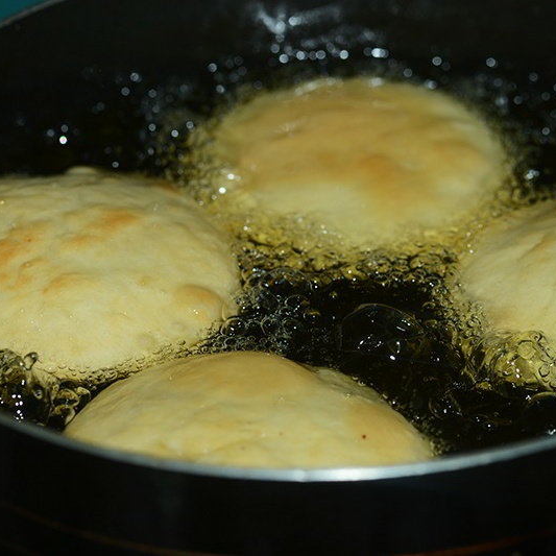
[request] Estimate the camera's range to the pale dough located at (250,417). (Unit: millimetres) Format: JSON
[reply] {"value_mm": 416}
